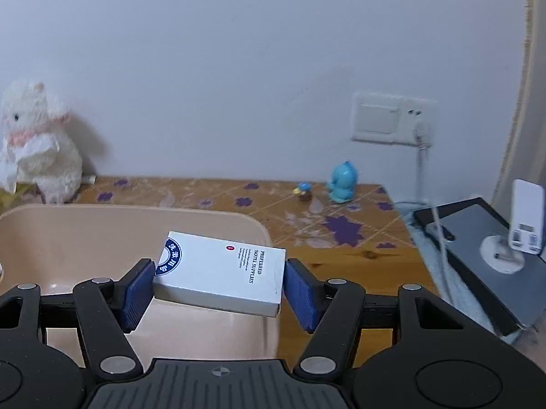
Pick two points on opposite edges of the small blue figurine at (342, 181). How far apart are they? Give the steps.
Actual size ~ 7.3 cm
Edge pixels: (338, 203), (347, 161)
Apparent size = sqrt((347 - 338)**2 + (203 - 161)**2) = 43 px
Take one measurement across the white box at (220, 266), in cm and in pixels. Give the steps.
Actual size ~ 2.9 cm
Edge pixels: (214, 309), (225, 240)
Apparent size = sqrt((225 - 214)**2 + (309 - 240)**2) = 70 px
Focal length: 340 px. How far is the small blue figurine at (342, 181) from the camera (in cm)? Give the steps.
Depth = focal length * actual size / apparent size = 340 * 7.3 / 43 = 57.7 cm
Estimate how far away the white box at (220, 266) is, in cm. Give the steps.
Depth = focal length * actual size / apparent size = 340 * 2.9 / 70 = 14.1 cm
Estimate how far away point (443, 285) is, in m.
0.44
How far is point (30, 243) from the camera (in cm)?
35.4
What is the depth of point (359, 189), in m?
0.60
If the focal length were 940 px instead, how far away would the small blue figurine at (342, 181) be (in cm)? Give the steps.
Depth = focal length * actual size / apparent size = 940 * 7.3 / 43 = 159.6 cm
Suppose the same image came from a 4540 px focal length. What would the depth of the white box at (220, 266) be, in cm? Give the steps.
Depth = focal length * actual size / apparent size = 4540 * 2.9 / 70 = 188.1 cm
